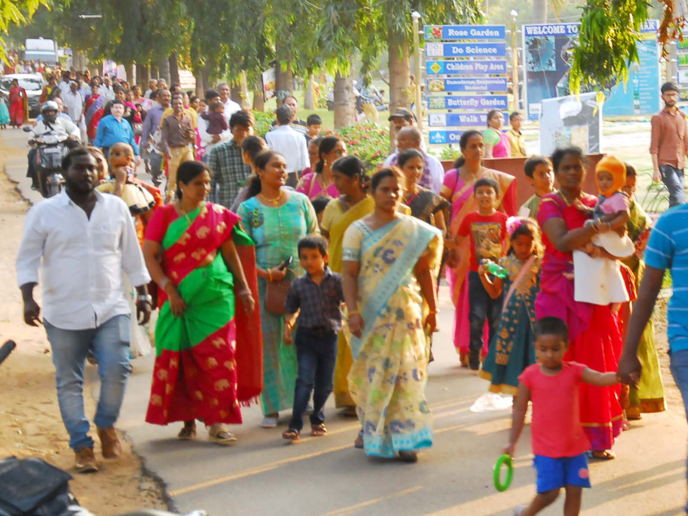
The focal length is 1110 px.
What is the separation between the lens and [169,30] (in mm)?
34219

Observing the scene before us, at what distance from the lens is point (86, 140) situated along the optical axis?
29.6m

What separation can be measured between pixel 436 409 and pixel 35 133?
10.6m

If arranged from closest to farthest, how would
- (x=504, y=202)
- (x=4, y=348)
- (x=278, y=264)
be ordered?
(x=4, y=348) < (x=278, y=264) < (x=504, y=202)

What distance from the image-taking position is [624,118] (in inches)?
1580

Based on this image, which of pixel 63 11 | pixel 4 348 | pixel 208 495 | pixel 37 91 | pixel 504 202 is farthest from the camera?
pixel 37 91

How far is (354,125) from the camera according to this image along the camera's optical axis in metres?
21.4

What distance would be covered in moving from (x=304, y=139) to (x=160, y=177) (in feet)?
34.9

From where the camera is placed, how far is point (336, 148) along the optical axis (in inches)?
343

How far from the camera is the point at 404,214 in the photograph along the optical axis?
265 inches

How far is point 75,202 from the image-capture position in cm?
645

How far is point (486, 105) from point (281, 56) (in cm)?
1041

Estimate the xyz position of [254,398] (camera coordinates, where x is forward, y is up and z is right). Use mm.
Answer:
(7328, -928, -592)

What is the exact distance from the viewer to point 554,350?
5.05 meters

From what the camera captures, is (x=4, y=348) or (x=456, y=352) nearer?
(x=4, y=348)

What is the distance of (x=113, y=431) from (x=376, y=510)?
74.8 inches

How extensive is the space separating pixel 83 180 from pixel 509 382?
288cm

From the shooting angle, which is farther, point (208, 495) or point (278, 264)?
point (278, 264)

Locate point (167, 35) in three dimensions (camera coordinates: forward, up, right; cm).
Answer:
(3444, 688, -546)

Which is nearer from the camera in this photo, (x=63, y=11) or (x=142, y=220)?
(x=142, y=220)

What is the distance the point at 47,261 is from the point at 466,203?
366 cm

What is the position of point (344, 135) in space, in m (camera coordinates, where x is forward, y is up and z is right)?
(20.20, 2.24, 0.01)

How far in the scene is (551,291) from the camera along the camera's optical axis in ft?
21.1
